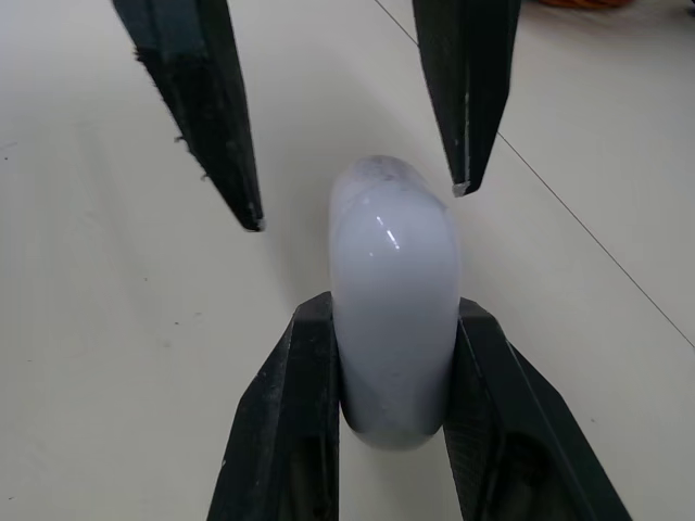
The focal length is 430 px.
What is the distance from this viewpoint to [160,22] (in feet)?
0.21

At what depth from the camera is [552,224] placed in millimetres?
235

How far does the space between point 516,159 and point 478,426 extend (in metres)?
0.23

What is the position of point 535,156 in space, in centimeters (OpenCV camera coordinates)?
(11.5, -6.6, 26.2)

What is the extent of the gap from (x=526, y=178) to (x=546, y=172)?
0.054 ft

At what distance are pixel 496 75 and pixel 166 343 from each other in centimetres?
15.3

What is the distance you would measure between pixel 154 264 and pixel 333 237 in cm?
14.5

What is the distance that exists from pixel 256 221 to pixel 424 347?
3.4 cm

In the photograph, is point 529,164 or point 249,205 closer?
point 249,205

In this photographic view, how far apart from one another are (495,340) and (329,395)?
28mm

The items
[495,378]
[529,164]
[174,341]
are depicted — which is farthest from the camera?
[529,164]

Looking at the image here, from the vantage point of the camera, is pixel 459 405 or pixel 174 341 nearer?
pixel 459 405

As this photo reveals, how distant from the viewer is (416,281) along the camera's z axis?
62 mm

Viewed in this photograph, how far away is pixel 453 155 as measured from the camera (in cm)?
7.5

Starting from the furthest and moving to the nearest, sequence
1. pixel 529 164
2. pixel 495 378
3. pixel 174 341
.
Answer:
pixel 529 164
pixel 174 341
pixel 495 378

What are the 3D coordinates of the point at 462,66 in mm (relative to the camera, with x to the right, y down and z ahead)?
(19, -33, 71)

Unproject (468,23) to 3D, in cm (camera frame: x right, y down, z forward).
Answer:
(2.0, -3.9, 6.9)

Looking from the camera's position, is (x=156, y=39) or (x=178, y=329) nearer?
(x=156, y=39)

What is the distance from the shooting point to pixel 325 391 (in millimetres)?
62

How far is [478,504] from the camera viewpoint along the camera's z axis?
0.209ft

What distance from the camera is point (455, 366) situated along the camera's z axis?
7.4cm

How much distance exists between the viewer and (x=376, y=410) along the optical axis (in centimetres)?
7.0

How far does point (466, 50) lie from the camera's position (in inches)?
2.76
